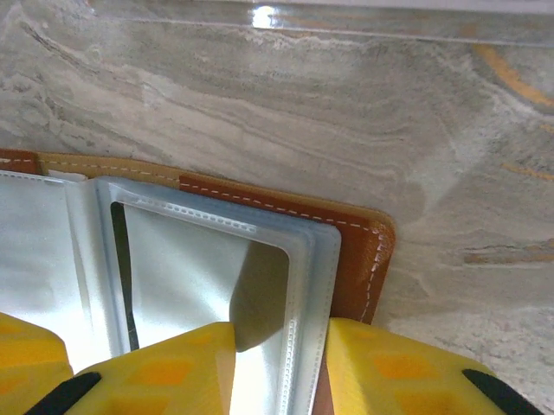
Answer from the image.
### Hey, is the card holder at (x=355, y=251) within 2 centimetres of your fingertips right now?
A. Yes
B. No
B. No

